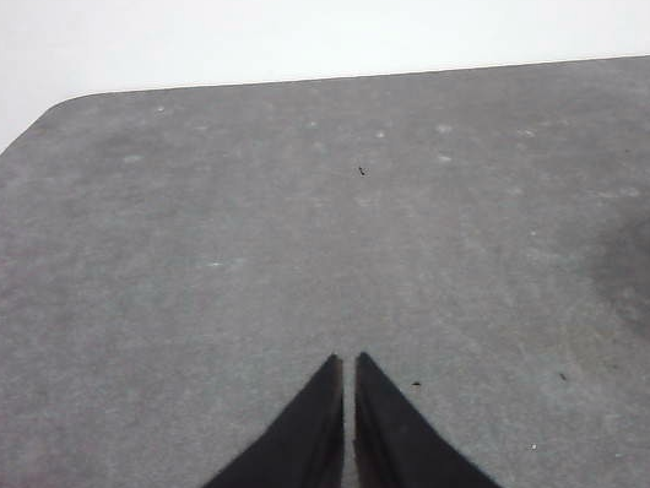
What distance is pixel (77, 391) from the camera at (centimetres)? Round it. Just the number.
29
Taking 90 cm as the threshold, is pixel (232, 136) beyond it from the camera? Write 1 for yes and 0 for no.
0
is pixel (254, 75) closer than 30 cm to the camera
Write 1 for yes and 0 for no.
0
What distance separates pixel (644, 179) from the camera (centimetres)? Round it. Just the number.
44
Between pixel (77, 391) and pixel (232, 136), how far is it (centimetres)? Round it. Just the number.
34
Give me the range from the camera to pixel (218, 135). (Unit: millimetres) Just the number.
573
